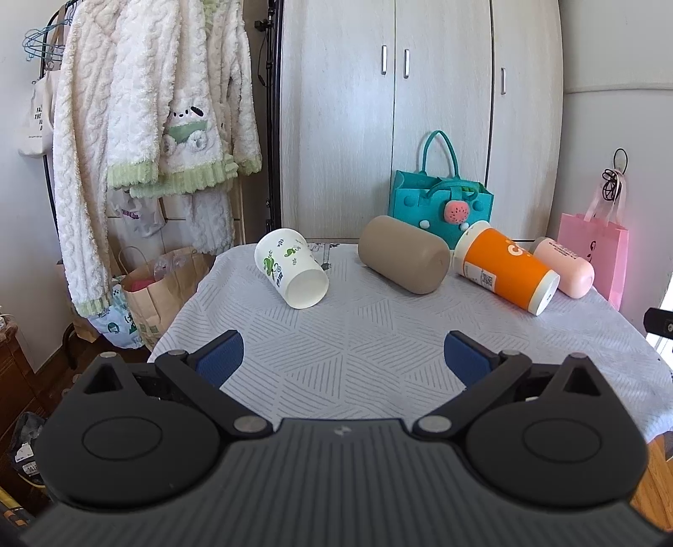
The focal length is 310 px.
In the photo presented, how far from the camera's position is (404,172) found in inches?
36.77

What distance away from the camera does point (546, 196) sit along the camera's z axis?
3.420 feet

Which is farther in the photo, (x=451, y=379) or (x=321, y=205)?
(x=321, y=205)

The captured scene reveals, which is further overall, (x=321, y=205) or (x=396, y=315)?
(x=321, y=205)

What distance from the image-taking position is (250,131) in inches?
33.04

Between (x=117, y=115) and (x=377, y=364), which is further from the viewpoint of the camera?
(x=117, y=115)

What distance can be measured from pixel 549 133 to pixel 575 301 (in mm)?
907

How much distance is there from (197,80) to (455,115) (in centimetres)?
78.2

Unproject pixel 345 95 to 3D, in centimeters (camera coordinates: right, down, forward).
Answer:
(1.6, -50.9, 87.3)

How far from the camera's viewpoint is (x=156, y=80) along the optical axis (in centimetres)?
46.7

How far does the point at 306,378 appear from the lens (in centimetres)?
25.2

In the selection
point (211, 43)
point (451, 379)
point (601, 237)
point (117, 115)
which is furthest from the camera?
point (601, 237)

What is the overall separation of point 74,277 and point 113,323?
0.369 m

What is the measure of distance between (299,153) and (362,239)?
2.063ft

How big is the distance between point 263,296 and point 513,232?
107.6 centimetres

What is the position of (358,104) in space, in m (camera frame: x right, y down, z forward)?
(0.055, -0.483, 0.886)

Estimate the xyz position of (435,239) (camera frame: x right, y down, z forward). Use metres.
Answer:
(0.116, -0.026, 0.370)

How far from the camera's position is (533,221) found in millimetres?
1087

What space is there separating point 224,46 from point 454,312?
2.816ft

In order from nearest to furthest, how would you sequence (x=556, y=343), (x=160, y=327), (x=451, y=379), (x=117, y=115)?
(x=451, y=379)
(x=556, y=343)
(x=117, y=115)
(x=160, y=327)

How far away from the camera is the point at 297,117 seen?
893mm

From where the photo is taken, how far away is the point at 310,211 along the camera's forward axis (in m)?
1.020

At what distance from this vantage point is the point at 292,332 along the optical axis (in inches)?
12.20
